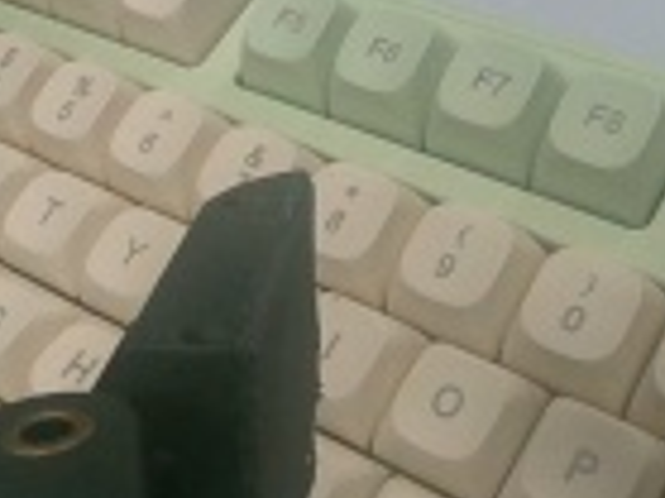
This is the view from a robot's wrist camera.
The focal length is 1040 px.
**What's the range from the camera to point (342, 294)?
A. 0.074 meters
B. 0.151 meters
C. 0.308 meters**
B. 0.151 meters

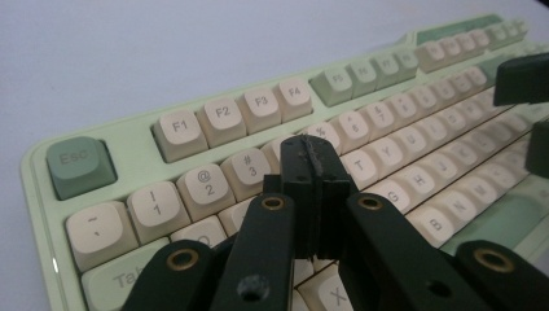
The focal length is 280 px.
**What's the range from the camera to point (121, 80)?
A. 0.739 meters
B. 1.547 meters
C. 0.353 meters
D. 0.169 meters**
D. 0.169 meters

